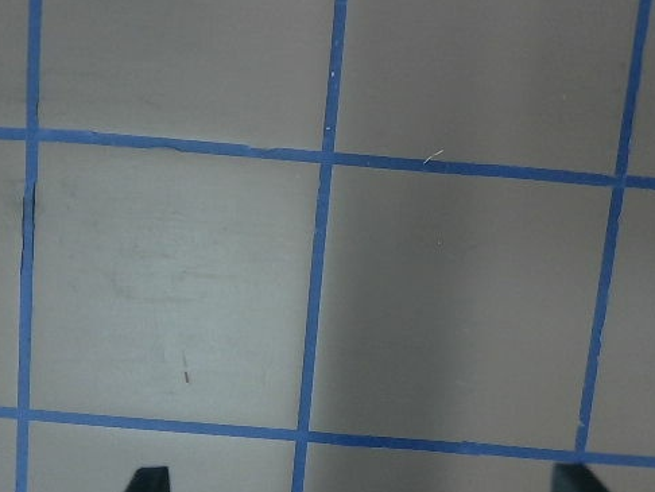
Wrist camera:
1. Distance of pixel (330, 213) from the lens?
about 51.6 cm
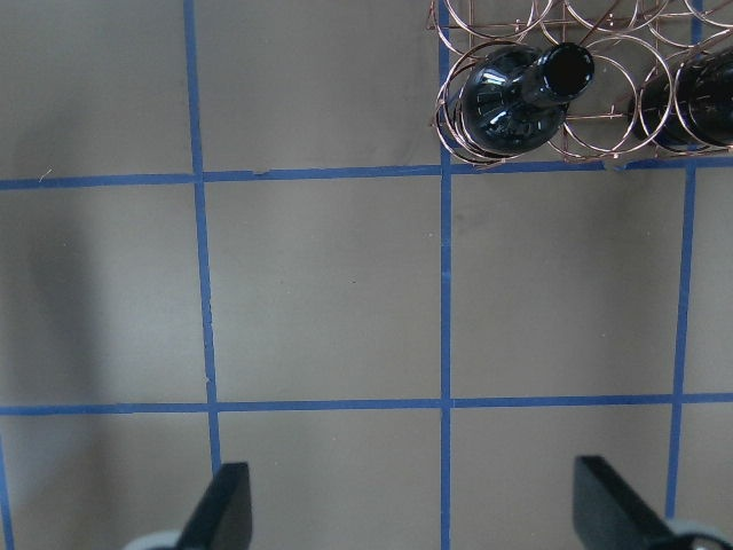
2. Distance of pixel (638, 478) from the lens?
about 55.9 cm
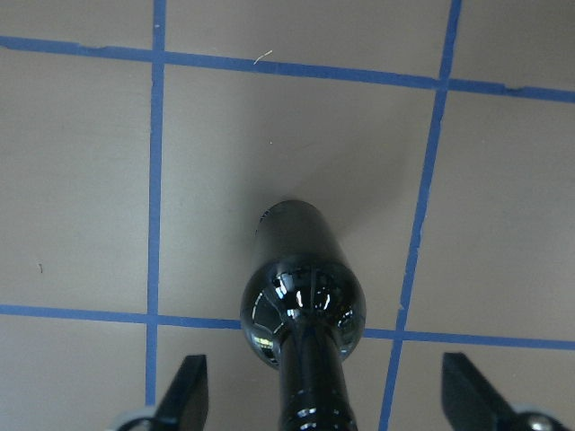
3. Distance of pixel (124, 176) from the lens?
about 36.7 cm
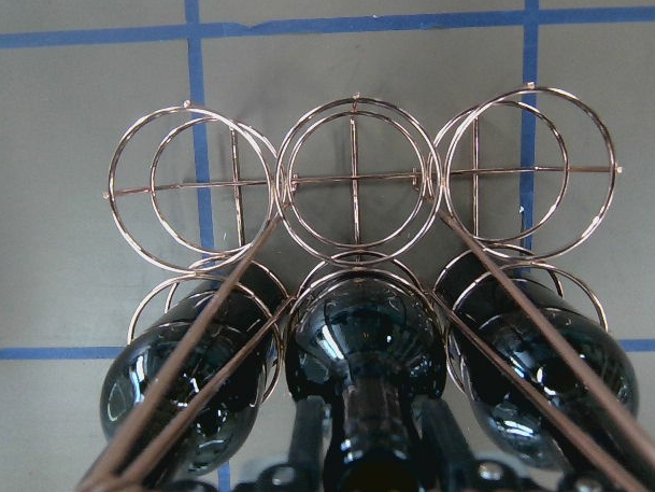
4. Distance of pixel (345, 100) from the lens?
about 35.8 cm
